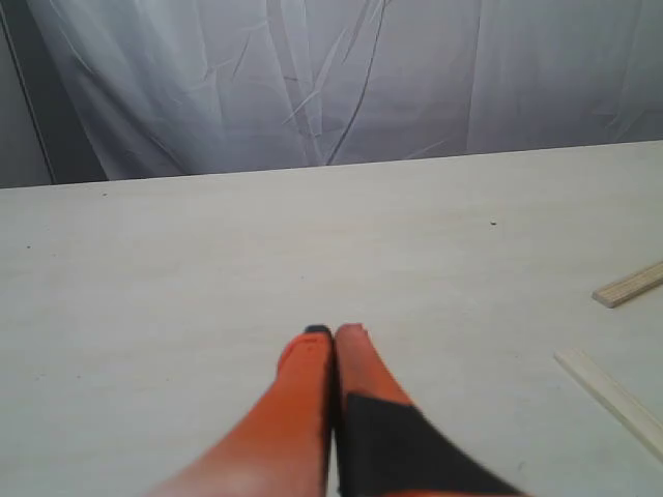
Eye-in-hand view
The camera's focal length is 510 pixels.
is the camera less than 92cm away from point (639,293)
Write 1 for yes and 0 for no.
1

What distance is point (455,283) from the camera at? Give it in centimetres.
Point (455,283) sits about 46.5cm away.

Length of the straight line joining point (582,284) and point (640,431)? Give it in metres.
0.160m

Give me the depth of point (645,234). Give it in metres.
0.535m, roughly.

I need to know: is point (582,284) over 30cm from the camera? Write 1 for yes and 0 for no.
1

